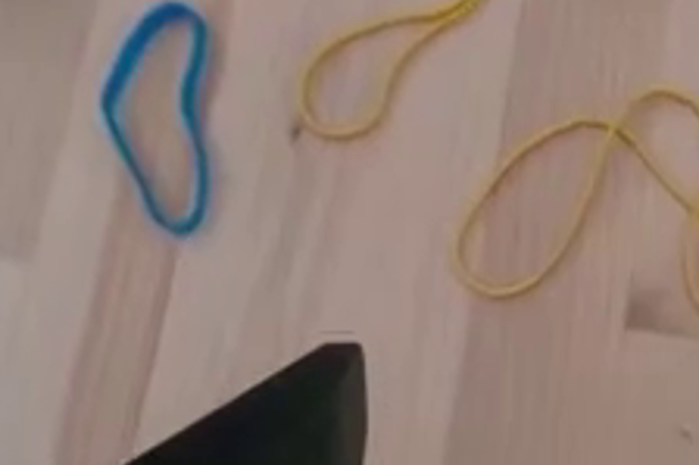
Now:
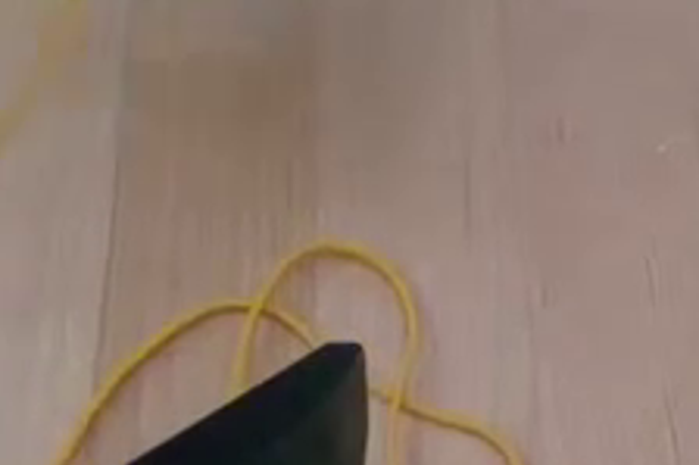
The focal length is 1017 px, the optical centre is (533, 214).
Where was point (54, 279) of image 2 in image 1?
[477, 79]
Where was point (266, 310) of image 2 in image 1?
[619, 130]
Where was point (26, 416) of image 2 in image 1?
[453, 171]
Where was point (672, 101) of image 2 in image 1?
out of view
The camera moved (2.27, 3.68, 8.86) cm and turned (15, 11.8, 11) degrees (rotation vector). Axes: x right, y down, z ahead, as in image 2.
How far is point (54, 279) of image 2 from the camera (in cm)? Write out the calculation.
Match in image 1: (477, 79)
Lens distortion: small
With the camera's turn undone = (477, 79) rotated by (-15, -11.8, -11) degrees = (261, 381)
Disparity in x = 261 - 54 = 207 px
Pixels from centre = 261 - 533 = -272 px
Depth = (focal length × move right - pixels from centre × move ahead) / disparity = (1017 × 2.27 - (-272) × 8.86) / 207 = (2308.59 - (-2409.92)) / 207 = 4718.51 / 207 = 22.8 cm
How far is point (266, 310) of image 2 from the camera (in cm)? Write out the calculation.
Match in image 1: (619, 130)
Lens distortion: small
With the camera's turn undone = (619, 130) rotated by (-15, -11.8, -11) degrees = (417, 403)
Disparity in x = 417 - 266 = 151 px
Pixels from centre = 417 - 533 = -116 px
Depth = (focal length × move right - pixels from centre × move ahead) / disparity = (1017 × 2.27 - (-116) × 8.86) / 151 = (2308.59 - (-1027.76)) / 151 = 3336.35 / 151 = 22.1 cm
